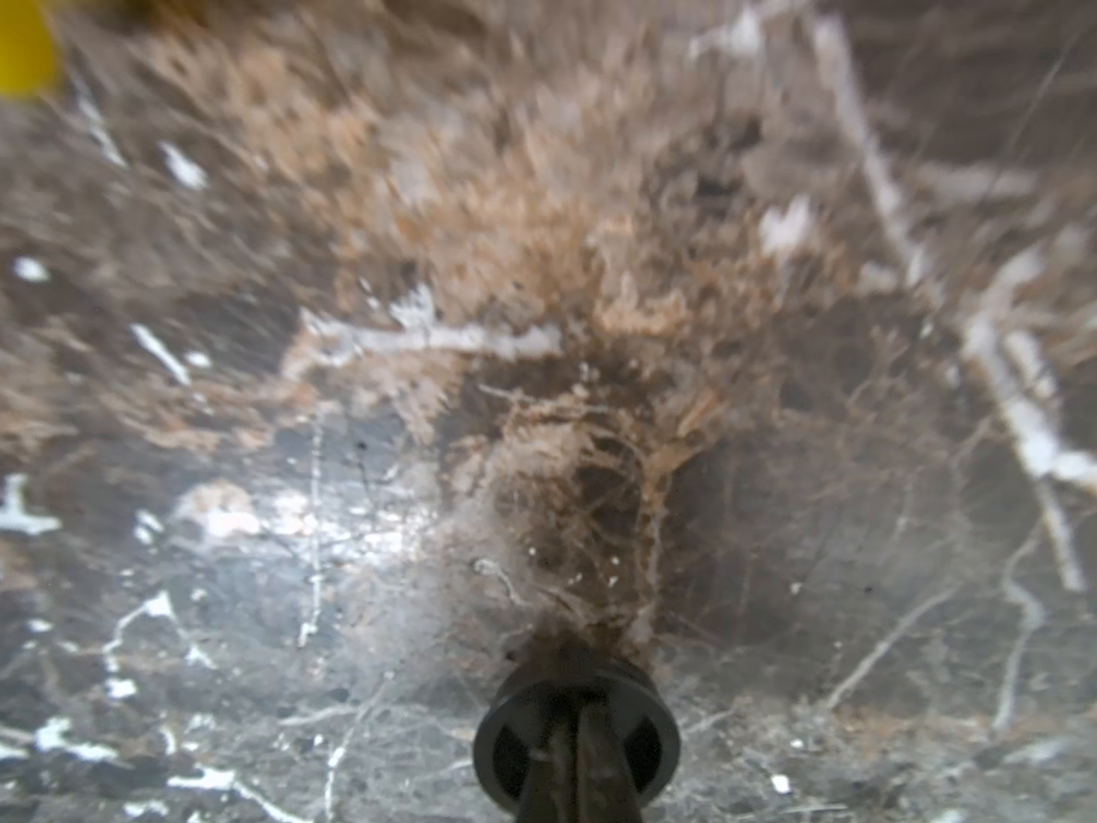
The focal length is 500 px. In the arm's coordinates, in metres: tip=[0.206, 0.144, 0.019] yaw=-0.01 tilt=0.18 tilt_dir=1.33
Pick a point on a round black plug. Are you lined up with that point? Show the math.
Round black plug: pixel (507, 749)
Spot straight below the gripper: (578, 686)
Gap right in the picture ≈ -0.013 m
Gap up in the picture ≈ -0.002 m
Picture right, in the arm's axes = (cos(yaw), sin(yaw)) = (cos(-0.01), sin(-0.01)) = (1.000, -0.010)
Picture up, in the arm's axes = (-sin(yaw), cos(yaw)) = (0.010, 1.000)
Move = gap right × picture right + gap up × picture up = -0.013 × (1.000, -0.010) + (-0.002) × (0.010, 1.000) = (-0.013, -0.002) m
Goal = tip + move = (0.206, 0.144) + (-0.013, -0.002) = (0.193, 0.142) m
Distance to move = √((-0.013)² + (-0.002)²) = 0.013 m
Lined up (within 0.02 m)? 0.013 < 0.02, so yes
